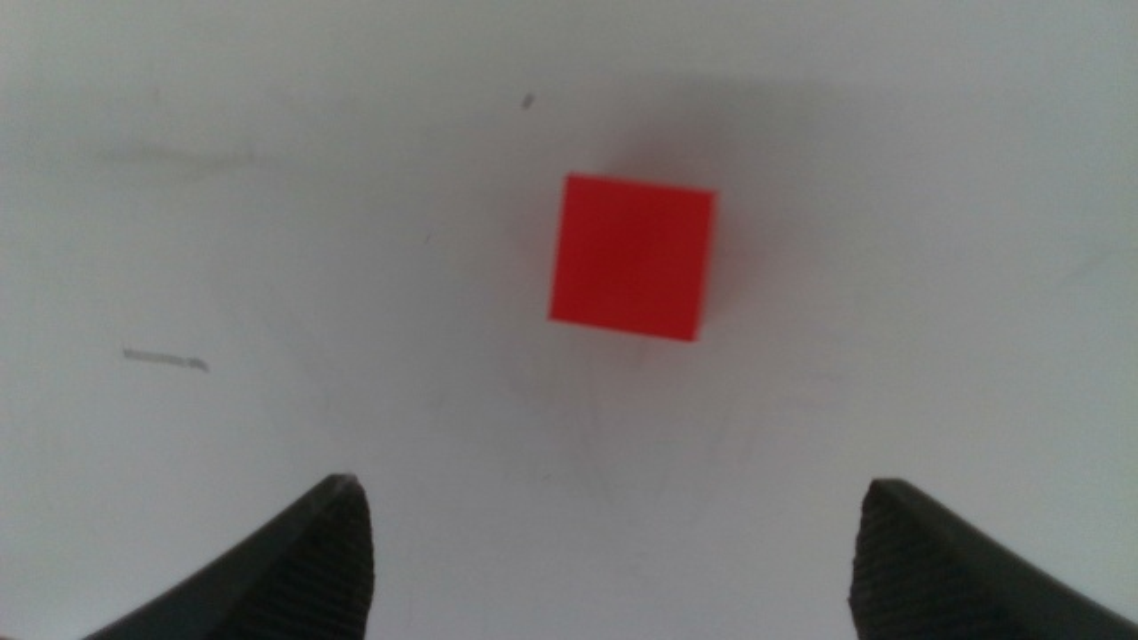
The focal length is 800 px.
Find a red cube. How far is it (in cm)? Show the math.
Location: (635, 253)
Edges: (557, 245), (708, 267)
Size in the image = √((708 − 557)² + (267 − 245)²) = 153 px
Actual size ≈ 4.7 cm
Distance = focal length × actual size ÷ size in the image = 800 × 4.7 ÷ 153 = 24.6 cm
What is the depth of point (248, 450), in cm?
33.3
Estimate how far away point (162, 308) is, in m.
0.334
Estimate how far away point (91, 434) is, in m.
0.344
